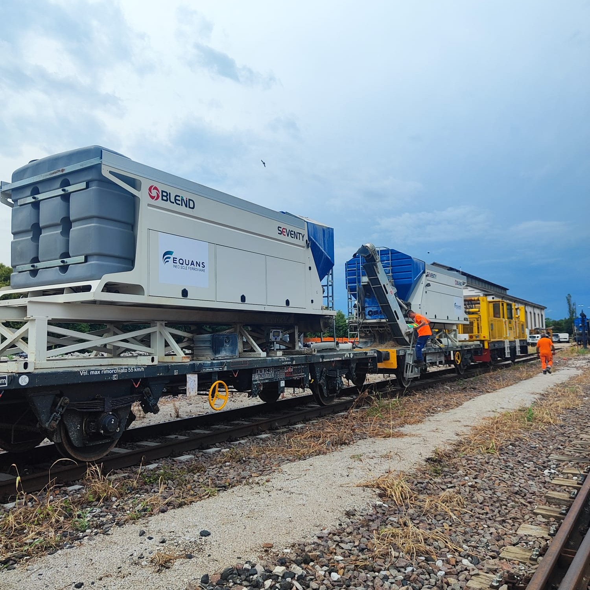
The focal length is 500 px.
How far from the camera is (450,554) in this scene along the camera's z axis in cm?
383

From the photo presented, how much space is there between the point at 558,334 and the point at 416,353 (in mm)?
54898

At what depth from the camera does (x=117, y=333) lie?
720cm

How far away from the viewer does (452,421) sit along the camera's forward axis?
9203 mm

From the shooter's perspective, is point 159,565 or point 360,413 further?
point 360,413

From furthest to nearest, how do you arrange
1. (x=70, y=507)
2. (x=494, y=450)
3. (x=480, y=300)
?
(x=480, y=300) → (x=494, y=450) → (x=70, y=507)

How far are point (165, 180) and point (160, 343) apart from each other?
227 centimetres

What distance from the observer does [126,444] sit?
7.19 metres

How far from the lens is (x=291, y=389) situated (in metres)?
14.7

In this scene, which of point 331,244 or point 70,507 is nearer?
point 70,507

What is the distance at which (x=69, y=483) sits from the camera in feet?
18.1

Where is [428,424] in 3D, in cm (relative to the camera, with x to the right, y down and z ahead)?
(240, 233, 891)

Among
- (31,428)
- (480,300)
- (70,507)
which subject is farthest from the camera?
(480,300)

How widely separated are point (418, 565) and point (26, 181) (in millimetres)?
6471

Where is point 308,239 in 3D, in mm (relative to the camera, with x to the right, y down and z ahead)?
(278, -1101, 9867)

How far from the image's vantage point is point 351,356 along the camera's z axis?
1073 cm

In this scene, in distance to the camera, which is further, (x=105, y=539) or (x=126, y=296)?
(x=126, y=296)

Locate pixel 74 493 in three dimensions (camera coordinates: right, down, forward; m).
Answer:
(-2.31, 2.08, 5.18)

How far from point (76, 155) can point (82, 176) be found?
0.30m

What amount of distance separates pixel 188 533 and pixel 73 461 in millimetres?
2433

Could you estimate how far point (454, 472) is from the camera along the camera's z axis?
592cm

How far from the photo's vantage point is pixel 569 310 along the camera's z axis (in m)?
76.4

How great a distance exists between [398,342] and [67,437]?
367 inches
